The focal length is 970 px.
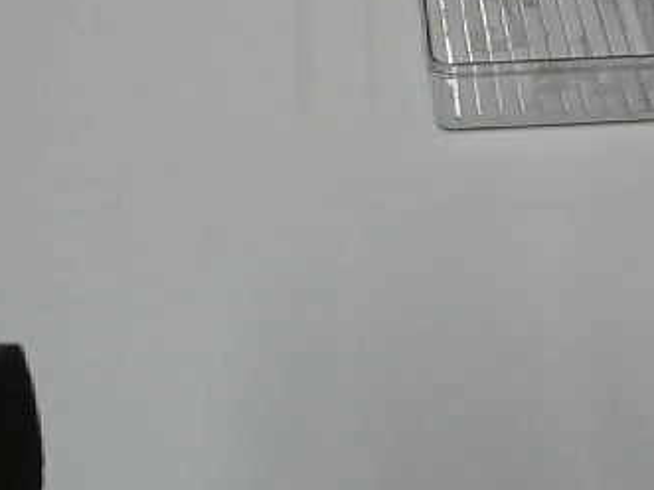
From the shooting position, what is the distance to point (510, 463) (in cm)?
37.5

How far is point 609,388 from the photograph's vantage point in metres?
0.39

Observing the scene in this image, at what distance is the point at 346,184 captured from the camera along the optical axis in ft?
1.51

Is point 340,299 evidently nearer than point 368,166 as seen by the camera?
Yes

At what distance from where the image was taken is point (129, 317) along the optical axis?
0.43 metres

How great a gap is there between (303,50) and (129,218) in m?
0.13

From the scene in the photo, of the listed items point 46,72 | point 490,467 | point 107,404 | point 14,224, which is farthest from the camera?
point 46,72

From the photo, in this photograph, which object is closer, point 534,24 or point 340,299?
point 340,299

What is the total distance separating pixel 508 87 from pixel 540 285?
10.3 cm

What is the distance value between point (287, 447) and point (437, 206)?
131mm

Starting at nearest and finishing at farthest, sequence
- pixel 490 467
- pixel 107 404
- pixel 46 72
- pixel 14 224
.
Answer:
pixel 490 467
pixel 107 404
pixel 14 224
pixel 46 72

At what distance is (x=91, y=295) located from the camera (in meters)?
0.43

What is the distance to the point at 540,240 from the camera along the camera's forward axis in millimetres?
436

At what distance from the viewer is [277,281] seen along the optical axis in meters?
0.43

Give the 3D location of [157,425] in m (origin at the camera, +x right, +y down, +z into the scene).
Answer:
(-0.065, 0.069, 0.396)

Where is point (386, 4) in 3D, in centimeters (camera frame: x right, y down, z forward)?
(3.2, -13.4, 53.4)

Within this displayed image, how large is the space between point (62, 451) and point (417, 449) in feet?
0.44

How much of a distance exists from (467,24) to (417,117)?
7.5 cm

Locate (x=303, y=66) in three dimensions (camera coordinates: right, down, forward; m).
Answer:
(-0.013, -0.094, 0.509)

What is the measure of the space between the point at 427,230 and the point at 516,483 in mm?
122

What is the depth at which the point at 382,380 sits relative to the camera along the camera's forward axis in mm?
400

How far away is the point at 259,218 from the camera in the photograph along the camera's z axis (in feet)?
1.48

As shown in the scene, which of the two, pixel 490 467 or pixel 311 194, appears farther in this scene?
pixel 311 194
